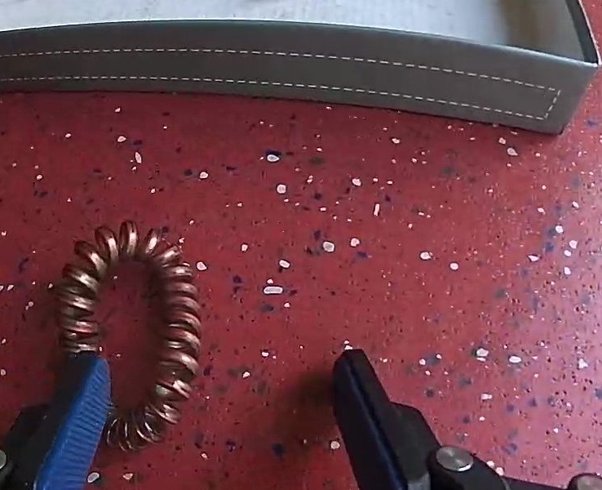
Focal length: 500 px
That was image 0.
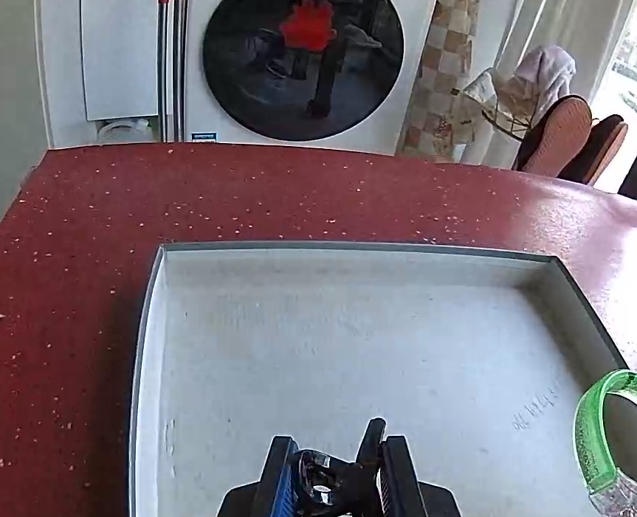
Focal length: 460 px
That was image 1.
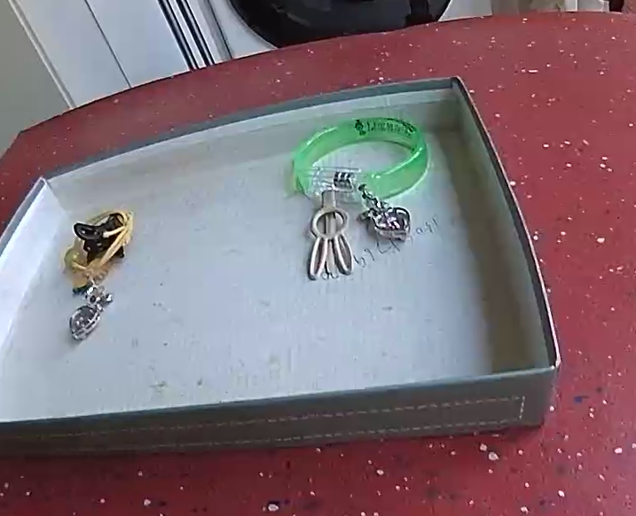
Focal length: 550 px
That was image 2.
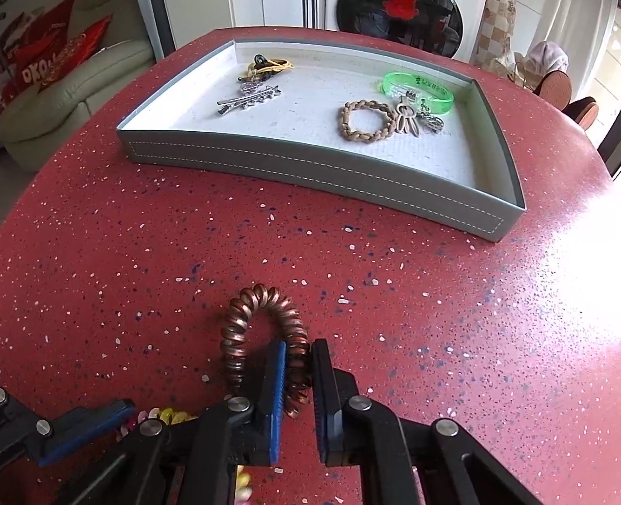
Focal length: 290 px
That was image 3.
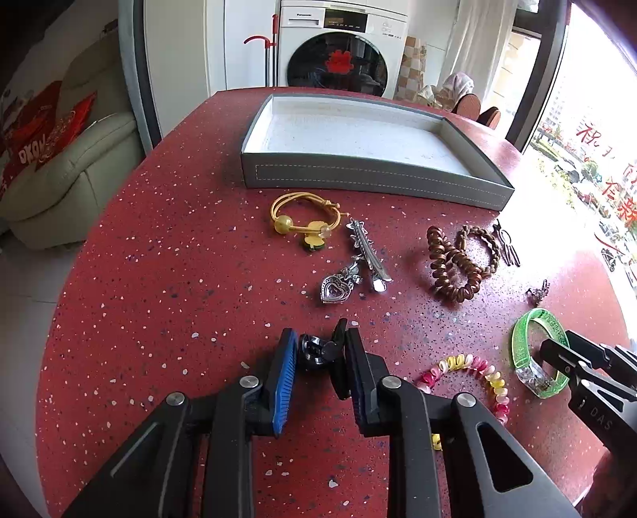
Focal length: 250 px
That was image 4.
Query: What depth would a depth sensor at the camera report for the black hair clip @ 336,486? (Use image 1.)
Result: I'd estimate 10.2 cm.
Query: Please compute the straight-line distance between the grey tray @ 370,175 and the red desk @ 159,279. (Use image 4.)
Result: That's roughly 19.1 cm.
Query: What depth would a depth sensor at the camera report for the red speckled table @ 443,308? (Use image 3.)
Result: Estimated at 14.0 cm.
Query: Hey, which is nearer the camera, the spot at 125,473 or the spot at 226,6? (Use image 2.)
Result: The spot at 125,473 is nearer the lens.
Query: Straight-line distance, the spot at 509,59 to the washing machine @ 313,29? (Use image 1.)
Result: approx 58.1 cm
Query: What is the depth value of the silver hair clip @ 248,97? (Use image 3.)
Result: The depth is 22.7 cm.
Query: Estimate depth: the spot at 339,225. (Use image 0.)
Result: Approximately 14.9 cm.
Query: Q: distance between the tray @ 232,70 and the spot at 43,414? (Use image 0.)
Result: Looks like 11.8 cm.
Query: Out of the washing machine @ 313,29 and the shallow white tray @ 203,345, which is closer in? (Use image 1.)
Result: The shallow white tray is the nearer one.
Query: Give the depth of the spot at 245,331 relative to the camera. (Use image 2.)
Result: About 24.2 cm from the camera.
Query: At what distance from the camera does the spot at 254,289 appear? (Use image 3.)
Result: 12.7 cm from the camera.
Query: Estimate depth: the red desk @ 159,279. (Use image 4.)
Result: Looks like 14.9 cm.
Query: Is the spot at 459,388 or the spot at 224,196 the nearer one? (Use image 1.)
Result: It looks like the spot at 459,388 is nearer.
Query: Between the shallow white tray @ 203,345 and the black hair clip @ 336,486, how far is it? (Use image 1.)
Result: Somewhere around 17.2 cm.
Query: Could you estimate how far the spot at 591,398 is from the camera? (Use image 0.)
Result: Close to 12.5 cm.
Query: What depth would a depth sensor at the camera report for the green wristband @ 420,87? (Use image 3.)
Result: Depth: 26.8 cm.
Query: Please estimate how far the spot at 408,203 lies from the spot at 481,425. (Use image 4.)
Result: Around 20.0 cm, point to point.
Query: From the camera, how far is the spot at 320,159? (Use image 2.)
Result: That's 32.9 cm.
